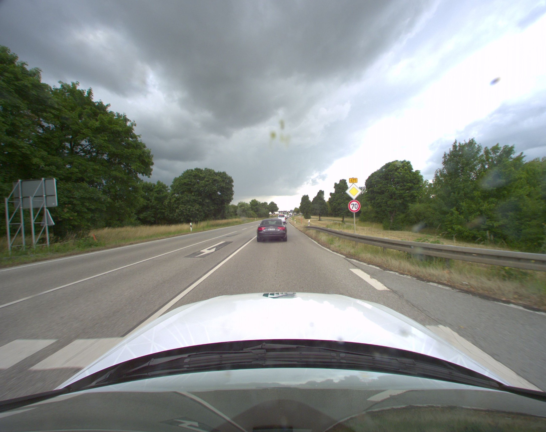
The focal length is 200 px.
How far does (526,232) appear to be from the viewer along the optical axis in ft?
48.7

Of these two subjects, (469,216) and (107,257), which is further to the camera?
(469,216)

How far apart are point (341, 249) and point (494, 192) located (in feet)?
58.8

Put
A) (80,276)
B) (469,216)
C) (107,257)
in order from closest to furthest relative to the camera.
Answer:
1. (80,276)
2. (107,257)
3. (469,216)

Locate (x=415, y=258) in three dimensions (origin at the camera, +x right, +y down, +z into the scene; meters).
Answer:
(3.86, 1.19, 5.68)

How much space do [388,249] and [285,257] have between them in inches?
144

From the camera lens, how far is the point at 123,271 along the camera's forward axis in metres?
5.93

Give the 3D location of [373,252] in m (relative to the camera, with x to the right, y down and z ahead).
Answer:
(3.38, 1.30, 7.15)

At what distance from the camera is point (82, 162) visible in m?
14.5

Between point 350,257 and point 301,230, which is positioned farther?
point 301,230

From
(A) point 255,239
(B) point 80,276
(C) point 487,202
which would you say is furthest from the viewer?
(C) point 487,202

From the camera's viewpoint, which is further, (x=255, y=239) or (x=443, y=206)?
(x=443, y=206)

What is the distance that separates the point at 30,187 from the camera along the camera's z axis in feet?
31.5

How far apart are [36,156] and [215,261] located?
14.5 metres

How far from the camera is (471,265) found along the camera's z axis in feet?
15.8

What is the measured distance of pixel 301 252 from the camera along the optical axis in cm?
860

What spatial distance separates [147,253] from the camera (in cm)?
899

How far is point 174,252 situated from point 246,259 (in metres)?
3.72

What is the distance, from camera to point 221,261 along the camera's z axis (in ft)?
22.8

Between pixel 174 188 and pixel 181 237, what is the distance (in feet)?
70.1

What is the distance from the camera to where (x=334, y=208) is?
47553 mm

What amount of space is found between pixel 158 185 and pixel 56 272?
131 ft

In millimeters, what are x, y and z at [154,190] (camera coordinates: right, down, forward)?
(-23727, -4740, 39778)
